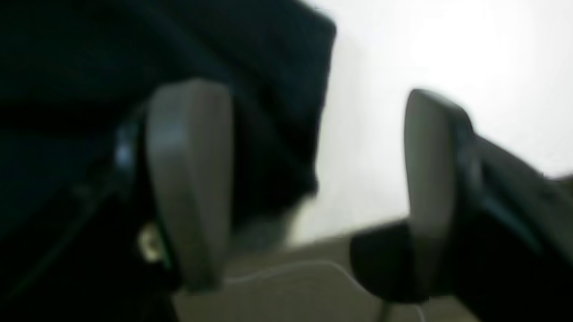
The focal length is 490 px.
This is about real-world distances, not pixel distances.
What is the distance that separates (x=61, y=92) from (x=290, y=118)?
6.0cm

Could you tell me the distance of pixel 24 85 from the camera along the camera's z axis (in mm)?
130

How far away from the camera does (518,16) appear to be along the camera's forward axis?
163 mm

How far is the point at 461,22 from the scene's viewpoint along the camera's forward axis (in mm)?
161

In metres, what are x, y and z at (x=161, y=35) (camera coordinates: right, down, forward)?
(-0.032, -0.033, 0.130)

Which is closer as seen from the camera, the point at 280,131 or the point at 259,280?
the point at 280,131

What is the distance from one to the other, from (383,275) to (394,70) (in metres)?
0.820

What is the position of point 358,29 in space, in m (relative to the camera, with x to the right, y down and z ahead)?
(0.023, -0.042, 0.157)

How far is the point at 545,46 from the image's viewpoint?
16.6 cm

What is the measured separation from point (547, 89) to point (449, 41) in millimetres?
42

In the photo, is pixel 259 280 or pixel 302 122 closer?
pixel 302 122

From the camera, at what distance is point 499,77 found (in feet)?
0.543

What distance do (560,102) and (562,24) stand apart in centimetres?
2.7

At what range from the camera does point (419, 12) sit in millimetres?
159

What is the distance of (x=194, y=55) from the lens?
0.433ft

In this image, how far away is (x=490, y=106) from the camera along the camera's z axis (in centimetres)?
16.6

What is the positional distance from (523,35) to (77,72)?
0.142 m

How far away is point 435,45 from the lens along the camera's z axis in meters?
0.161

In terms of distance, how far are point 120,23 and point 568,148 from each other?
0.155 metres

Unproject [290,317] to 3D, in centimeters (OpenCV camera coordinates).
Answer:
(1.0, 29.6, 92.7)
